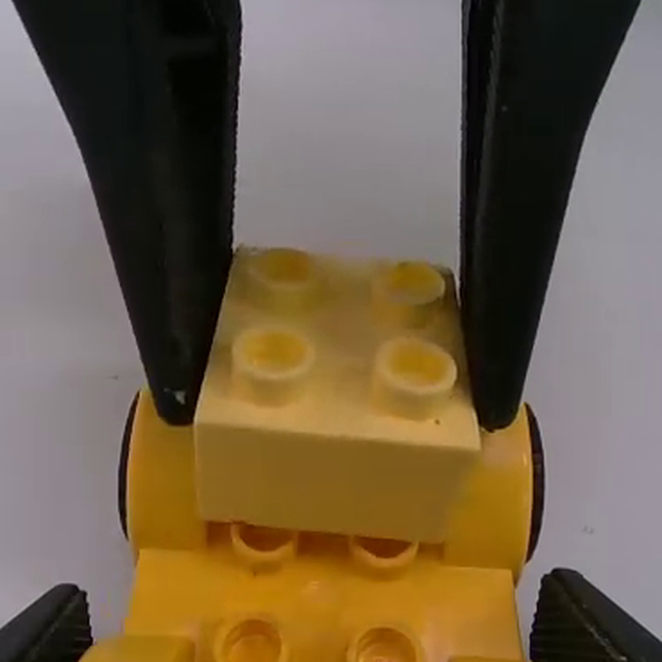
How far apart are the jaw tips and the yellow block at [337, 423]? It measures 0.033 meters.
